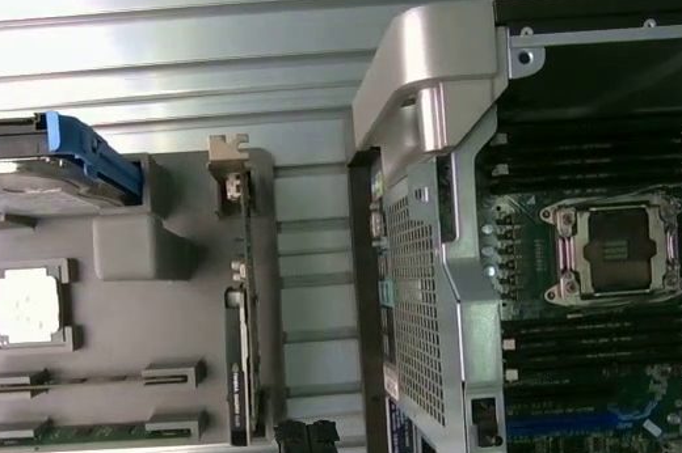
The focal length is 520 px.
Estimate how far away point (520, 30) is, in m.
0.203
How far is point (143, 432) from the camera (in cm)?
34.7
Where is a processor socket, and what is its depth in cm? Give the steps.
Location: (618, 242)
Edges: (558, 253), (677, 247)
Size in the image = sqrt((677 - 558)^2 + (253 - 247)^2) = 119 px
Actual size ≈ 8.3 cm
Distance = focal length * actual size / size in the image = 520 * 8.3 / 119 = 36.3 cm
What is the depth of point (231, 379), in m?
0.292
